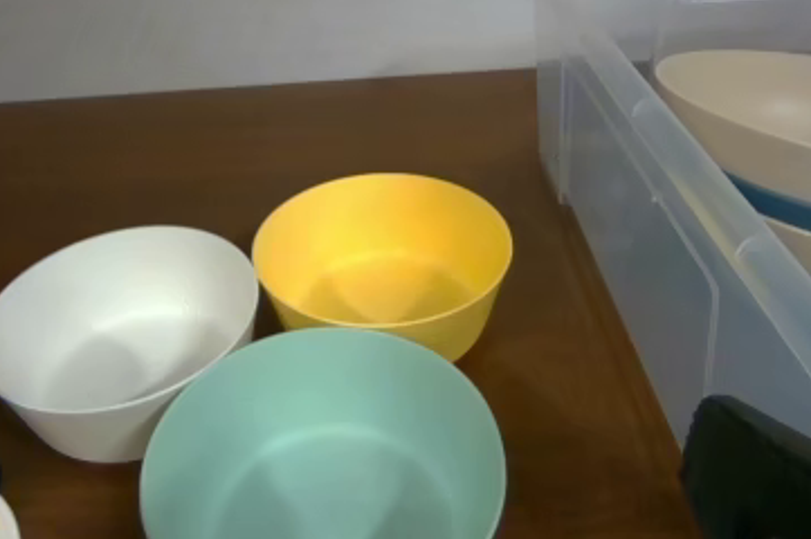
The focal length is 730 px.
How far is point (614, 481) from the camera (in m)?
0.275
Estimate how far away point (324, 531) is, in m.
0.263
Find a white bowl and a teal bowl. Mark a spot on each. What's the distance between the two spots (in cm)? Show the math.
White bowl: at (126, 313), depth ≈ 36.4 cm
Teal bowl: at (322, 481), depth ≈ 28.0 cm
Gap in the image plane ≈ 11.2 cm
Depth gap = 36.4 - 28.0 = 8.4 cm
Straight-line distance = √(gap in the image plane² + depth gap²) = √(11.2² + 8.4²) = 14.0 cm
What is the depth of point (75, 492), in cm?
28.7
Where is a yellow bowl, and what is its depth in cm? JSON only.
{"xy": [385, 248], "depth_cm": 39.8}
